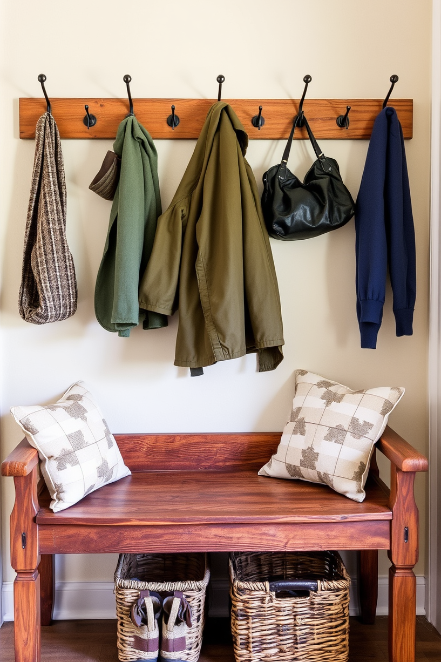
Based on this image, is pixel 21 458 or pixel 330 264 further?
pixel 330 264

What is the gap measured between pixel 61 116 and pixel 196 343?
35.5 inches

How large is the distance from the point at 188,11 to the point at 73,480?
5.23 ft

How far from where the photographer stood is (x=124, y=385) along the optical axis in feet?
6.88

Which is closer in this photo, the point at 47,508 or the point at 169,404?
the point at 47,508

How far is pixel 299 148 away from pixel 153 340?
850mm

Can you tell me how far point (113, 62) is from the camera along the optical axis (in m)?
2.01

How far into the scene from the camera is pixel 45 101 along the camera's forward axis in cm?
198

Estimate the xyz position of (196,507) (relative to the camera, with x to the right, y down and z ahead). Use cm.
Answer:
(-7, 52, 174)

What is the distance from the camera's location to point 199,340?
6.34 feet

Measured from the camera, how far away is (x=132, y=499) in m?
1.81

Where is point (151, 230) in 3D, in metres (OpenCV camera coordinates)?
(-0.23, -0.34, 1.96)

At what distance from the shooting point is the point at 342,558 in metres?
2.18

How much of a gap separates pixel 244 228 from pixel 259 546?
970 millimetres

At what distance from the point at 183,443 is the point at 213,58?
4.39 feet

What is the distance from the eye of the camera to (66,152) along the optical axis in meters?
2.03

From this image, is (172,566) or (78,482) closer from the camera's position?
(78,482)

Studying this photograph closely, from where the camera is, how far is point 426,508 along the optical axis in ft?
7.12

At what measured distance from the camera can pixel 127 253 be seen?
1.83m

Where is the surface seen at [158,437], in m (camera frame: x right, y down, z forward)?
(-0.22, 0.37, 2.07)

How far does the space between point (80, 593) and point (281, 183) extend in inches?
62.9
